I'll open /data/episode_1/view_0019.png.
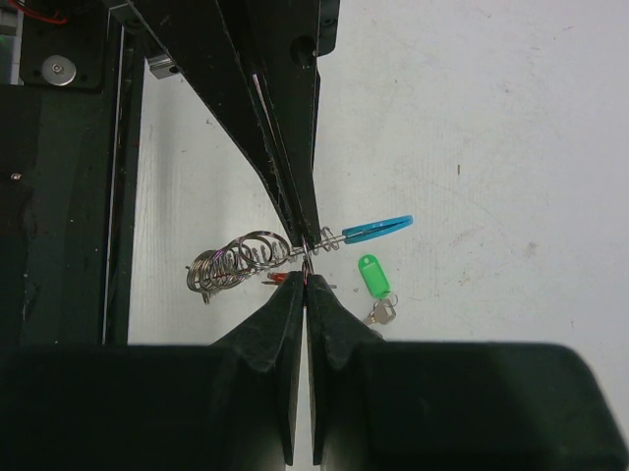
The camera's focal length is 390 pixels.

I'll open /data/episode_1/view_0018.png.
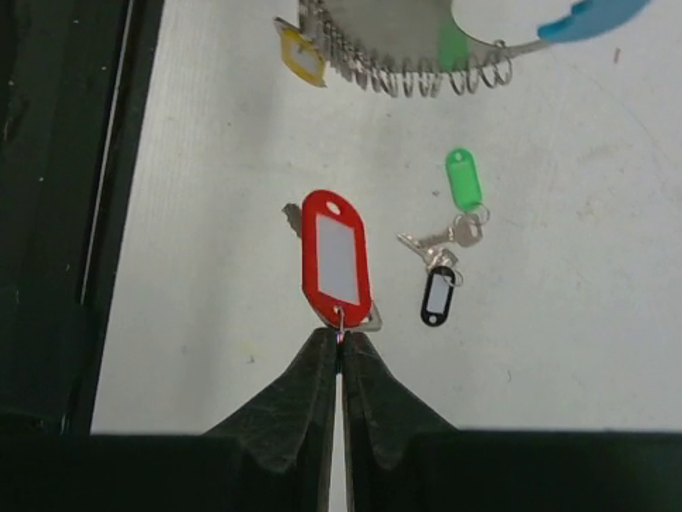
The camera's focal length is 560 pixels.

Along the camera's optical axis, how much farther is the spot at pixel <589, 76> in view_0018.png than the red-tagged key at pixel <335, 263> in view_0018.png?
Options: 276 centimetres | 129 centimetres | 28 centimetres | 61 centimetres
28 centimetres
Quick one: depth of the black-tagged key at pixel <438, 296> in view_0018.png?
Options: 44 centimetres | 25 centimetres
44 centimetres
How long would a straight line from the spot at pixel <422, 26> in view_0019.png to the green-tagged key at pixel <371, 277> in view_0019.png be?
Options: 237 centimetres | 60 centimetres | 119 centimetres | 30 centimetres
30 centimetres
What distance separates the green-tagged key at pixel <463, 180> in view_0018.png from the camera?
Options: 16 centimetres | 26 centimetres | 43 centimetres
43 centimetres
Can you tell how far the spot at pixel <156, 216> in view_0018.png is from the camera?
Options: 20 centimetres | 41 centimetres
41 centimetres
